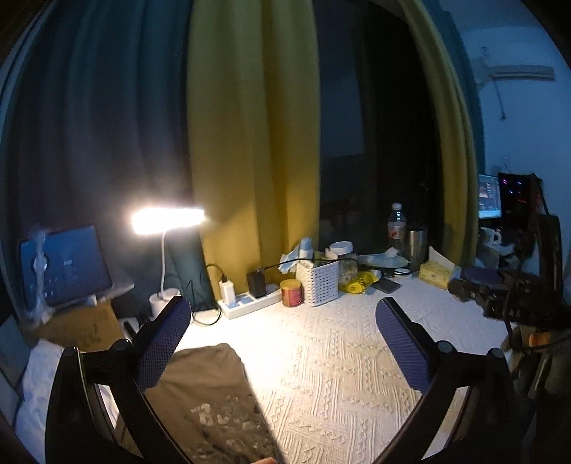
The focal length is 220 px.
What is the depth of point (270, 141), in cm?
54.4
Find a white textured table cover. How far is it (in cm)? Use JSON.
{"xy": [330, 387], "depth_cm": 30.0}
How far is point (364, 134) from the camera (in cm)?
107.3
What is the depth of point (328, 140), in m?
0.932
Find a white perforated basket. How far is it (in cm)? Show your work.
Pixel: (320, 281)
Edges: (301, 283), (338, 283)
Size in pixels = 338 − 301 = 37 px
Actual size ≈ 10.2 cm
Distance = focal length × actual size / size in pixels = 220 × 10.2 / 37 = 60.6 cm
